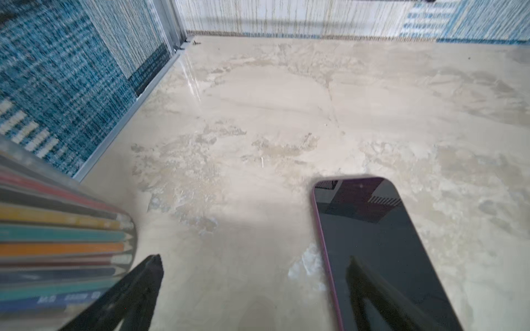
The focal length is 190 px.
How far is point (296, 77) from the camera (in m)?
0.275
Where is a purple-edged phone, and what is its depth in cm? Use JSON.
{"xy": [389, 294], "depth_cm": 7.1}
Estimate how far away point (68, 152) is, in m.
0.245
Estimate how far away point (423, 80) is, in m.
0.252
